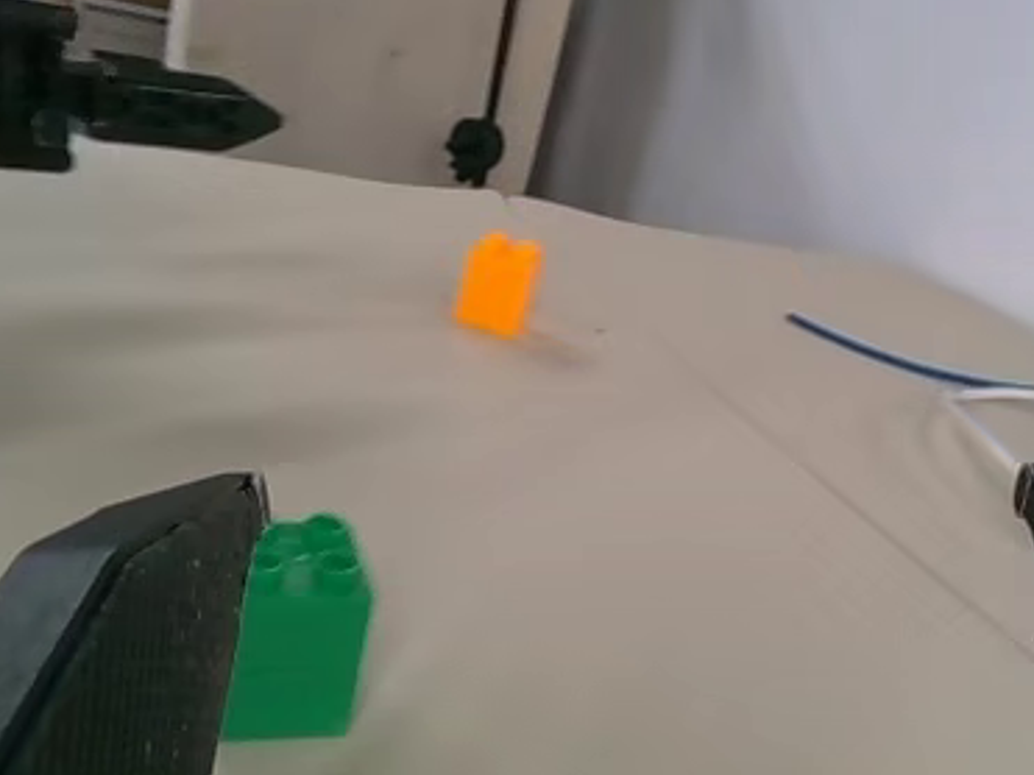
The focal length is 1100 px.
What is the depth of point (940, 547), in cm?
43.5
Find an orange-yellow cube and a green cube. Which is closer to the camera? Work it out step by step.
Orange-yellow cube: at (497, 285), depth ≈ 53.1 cm
Green cube: at (307, 606), depth ≈ 23.4 cm
Depths: 23.4 < 53.1
Answer: green cube
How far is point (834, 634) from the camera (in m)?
0.35
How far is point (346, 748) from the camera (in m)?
0.25
